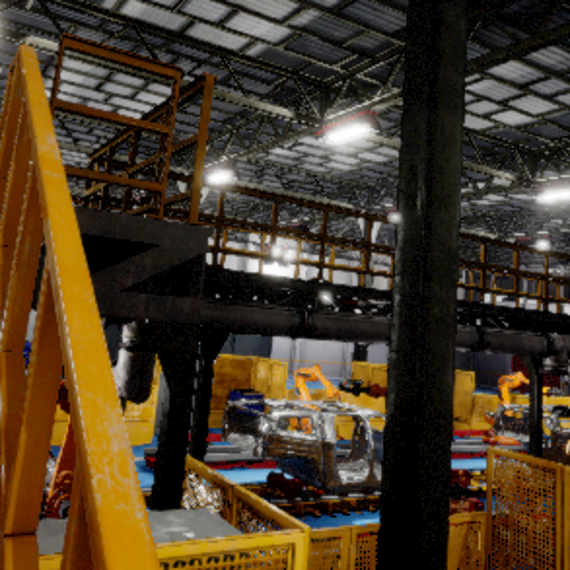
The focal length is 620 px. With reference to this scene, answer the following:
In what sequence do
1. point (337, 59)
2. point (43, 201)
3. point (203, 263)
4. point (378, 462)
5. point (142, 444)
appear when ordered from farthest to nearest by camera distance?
point (142, 444)
point (378, 462)
point (337, 59)
point (203, 263)
point (43, 201)

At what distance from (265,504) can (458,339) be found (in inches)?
311

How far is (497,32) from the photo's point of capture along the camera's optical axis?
11.2 meters

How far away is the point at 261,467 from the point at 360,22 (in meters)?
10.3

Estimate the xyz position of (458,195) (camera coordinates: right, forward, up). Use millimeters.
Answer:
(1580, 5633, 849)

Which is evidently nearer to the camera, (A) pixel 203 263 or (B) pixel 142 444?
(A) pixel 203 263

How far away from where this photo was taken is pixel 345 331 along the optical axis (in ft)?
33.7

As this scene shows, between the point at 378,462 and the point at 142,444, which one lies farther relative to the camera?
the point at 142,444

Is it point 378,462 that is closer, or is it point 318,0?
point 318,0

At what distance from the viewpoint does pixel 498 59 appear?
9.85 metres

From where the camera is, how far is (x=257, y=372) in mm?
20718

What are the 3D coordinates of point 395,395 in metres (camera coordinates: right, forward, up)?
(0.96, 5.59, -0.92)

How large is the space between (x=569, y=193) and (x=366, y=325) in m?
9.99

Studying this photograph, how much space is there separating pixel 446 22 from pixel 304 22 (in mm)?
6557

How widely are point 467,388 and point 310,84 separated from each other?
13957 millimetres

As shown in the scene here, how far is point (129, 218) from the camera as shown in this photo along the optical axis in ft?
16.0

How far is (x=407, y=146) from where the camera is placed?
18.8 ft

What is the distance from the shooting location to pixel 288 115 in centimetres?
1380

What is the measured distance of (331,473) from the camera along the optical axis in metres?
12.2

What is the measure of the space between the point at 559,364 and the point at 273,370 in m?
9.06

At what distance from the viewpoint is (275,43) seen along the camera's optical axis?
12520 millimetres

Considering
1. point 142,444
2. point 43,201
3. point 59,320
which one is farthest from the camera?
point 142,444

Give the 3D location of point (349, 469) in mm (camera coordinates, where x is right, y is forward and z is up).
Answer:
(1420, 14521, -3969)
